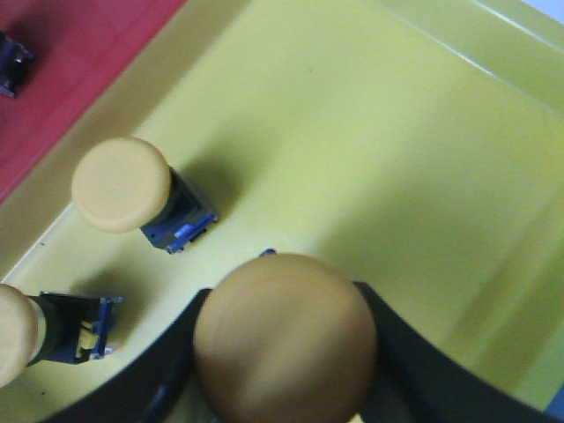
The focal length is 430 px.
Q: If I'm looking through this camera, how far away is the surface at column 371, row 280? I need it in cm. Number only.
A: 21.9
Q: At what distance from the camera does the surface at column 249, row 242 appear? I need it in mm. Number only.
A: 230
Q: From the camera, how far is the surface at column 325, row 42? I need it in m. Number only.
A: 0.249
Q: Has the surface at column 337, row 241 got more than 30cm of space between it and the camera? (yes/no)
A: no
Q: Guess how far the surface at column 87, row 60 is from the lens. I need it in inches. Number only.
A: 10.4
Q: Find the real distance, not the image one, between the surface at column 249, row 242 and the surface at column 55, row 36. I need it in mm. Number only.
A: 179
